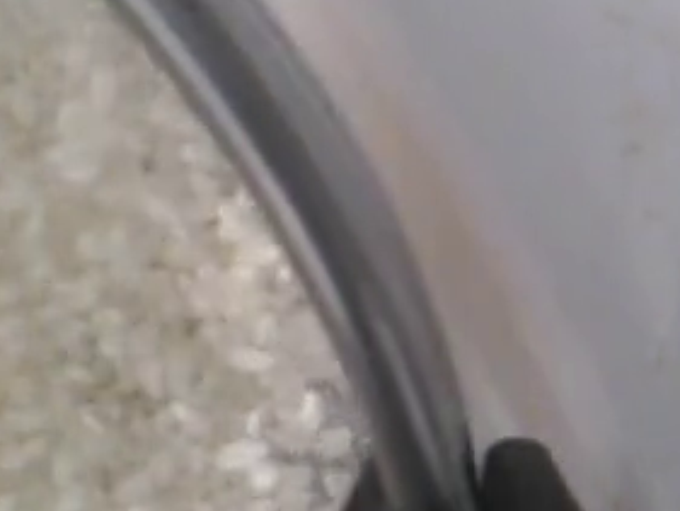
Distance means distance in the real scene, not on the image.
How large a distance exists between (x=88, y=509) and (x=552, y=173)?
0.08m

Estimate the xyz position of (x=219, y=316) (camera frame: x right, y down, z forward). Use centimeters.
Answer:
(-1.4, 0.7, 13.7)

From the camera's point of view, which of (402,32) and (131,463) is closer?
(131,463)

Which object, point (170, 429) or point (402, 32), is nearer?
point (170, 429)

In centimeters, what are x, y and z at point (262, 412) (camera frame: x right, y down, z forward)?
(-0.9, 1.8, 13.8)

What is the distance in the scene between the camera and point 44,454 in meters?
0.14

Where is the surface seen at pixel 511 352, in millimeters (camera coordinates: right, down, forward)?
(25, 14, 172)

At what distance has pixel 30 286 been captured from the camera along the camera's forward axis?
0.14 meters

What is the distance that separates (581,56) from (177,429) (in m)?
0.08

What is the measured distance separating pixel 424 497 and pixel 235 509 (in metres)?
0.05

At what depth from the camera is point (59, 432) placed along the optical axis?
0.14 meters

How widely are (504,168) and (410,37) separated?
0.075 ft

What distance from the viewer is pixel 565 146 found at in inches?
6.63

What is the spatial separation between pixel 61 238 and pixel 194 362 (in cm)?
2.1

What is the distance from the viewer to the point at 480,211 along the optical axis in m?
0.17

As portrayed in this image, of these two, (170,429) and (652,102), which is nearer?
(170,429)

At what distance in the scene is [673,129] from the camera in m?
0.17

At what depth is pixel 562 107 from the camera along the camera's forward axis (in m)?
0.17

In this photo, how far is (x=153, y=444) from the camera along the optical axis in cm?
14.1

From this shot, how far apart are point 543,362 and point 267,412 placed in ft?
0.17

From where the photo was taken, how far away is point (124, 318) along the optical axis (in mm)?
139
